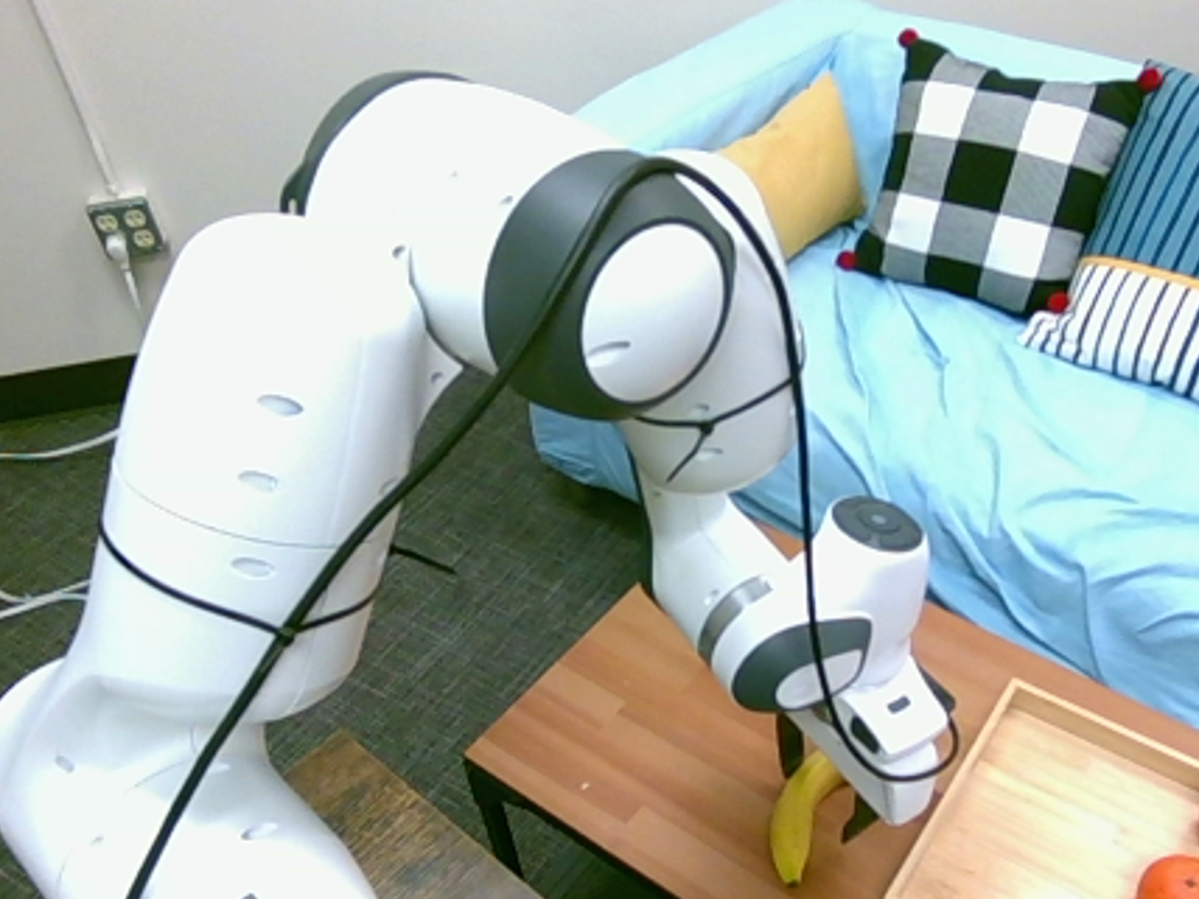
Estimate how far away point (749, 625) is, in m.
0.787
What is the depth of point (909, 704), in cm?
88.1
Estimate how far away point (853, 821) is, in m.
0.994
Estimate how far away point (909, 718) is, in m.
0.875
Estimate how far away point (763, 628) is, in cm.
78.1
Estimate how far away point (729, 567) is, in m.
0.817
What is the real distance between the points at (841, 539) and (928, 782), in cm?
23.5
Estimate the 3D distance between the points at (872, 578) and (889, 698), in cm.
13.0
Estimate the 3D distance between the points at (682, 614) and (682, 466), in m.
0.233
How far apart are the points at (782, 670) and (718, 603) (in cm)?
7.1
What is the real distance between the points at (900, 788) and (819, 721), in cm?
10.6
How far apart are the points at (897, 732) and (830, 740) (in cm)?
10.4
